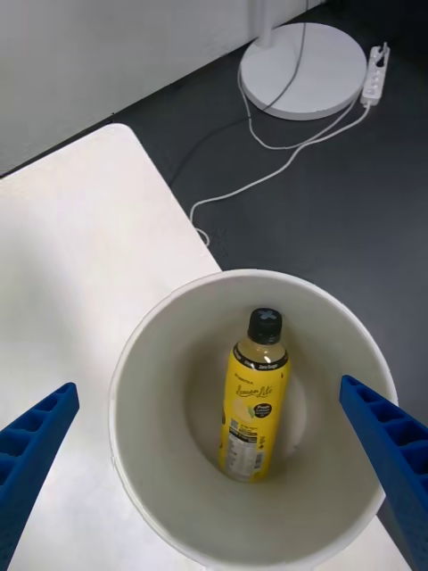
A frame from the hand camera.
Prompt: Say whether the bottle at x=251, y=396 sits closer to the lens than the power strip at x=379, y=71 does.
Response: yes

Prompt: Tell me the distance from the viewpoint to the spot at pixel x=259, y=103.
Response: 1.57 metres

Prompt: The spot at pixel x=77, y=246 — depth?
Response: 0.58 metres

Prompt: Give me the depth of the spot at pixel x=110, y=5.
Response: 1.26 metres

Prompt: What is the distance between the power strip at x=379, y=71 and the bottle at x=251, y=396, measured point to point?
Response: 1.78 metres

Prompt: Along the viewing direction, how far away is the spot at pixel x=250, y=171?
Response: 1.48 metres

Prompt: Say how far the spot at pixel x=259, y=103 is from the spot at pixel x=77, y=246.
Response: 1.33 metres

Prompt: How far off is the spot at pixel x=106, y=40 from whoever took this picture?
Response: 1.35 metres

